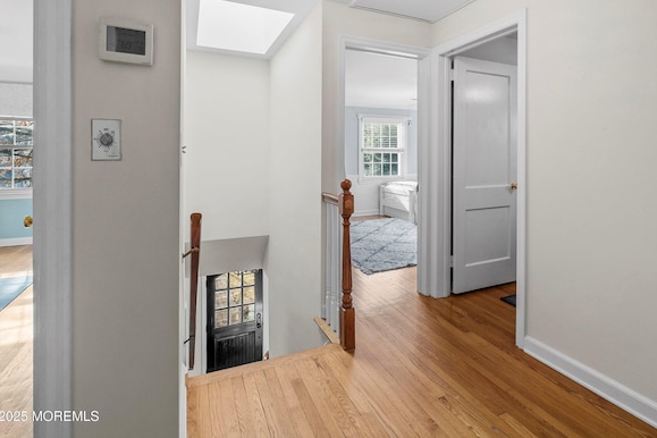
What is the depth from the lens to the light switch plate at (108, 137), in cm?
112.0
